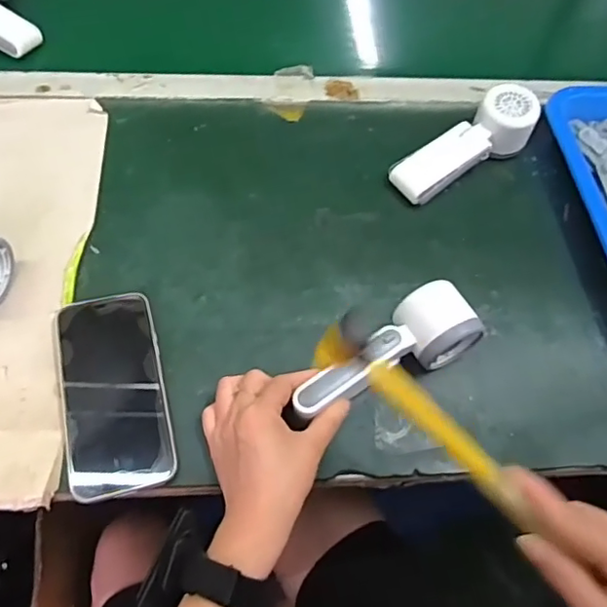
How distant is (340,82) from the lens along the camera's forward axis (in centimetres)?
64.3

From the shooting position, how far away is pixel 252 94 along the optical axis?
629mm

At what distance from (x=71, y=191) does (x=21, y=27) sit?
0.233 meters

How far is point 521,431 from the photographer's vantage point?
46.4cm

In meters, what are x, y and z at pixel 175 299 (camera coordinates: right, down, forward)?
(-0.112, -0.003, 0.497)

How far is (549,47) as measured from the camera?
63.82 inches

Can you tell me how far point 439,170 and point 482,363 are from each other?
19.7 centimetres

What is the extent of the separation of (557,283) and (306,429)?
0.968 ft

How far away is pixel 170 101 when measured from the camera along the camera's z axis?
23.99 inches

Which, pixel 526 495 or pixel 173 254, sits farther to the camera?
pixel 173 254

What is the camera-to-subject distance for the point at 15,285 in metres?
0.486

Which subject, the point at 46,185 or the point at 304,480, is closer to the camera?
the point at 304,480

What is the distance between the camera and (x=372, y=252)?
53.9 centimetres

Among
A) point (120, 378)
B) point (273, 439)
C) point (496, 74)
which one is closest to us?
point (273, 439)

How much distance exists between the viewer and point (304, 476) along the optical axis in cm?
40.1

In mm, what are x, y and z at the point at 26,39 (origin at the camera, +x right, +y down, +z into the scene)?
(-308, -293, 624)

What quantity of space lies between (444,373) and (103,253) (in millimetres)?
319

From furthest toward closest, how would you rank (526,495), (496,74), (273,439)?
(496,74) > (273,439) > (526,495)

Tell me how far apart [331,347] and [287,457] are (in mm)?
88

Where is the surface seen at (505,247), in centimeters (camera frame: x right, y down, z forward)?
(19.7, -5.4, 56.3)

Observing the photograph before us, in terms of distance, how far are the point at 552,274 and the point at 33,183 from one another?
1.662 feet

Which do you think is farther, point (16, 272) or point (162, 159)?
point (162, 159)

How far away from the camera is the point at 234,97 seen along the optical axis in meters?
0.622
